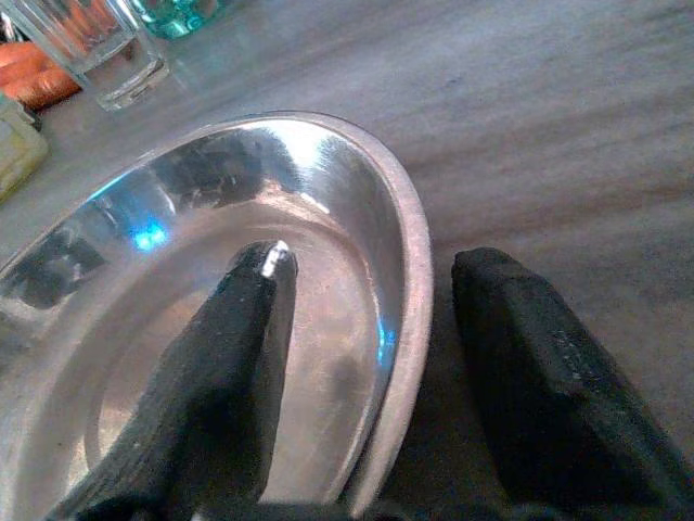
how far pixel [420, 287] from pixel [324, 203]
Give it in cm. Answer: 8.0 cm.
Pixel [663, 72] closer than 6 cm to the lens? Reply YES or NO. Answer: NO.
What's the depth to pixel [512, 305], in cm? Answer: 7.4 cm.
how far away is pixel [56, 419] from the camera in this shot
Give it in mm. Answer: 151 mm.
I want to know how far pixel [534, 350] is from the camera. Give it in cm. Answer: 6.5 cm.
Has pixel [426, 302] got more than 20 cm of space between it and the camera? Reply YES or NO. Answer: NO.
